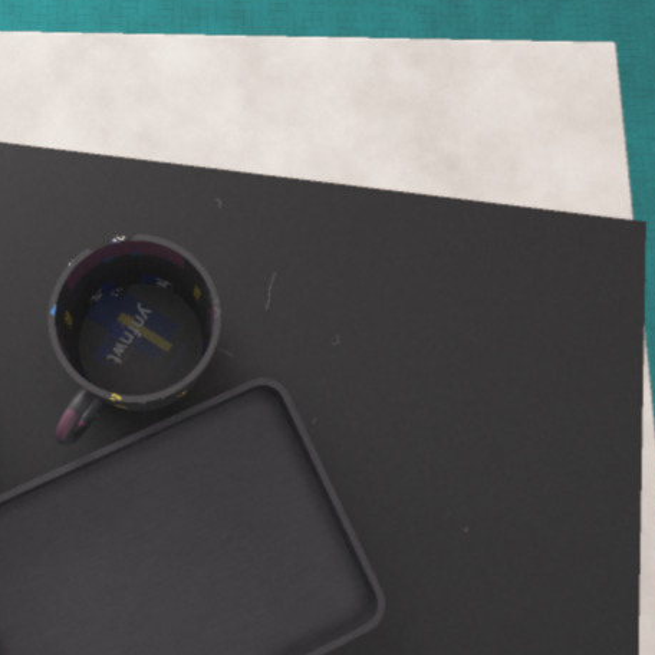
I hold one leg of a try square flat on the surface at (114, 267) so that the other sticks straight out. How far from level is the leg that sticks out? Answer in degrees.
4°
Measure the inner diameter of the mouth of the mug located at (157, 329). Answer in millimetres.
89 mm
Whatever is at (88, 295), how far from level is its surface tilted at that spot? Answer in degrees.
85°
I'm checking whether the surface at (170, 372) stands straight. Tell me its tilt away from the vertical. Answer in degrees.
90°
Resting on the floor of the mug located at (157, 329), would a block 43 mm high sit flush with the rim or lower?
yes
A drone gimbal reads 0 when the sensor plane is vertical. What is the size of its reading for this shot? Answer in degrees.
76°
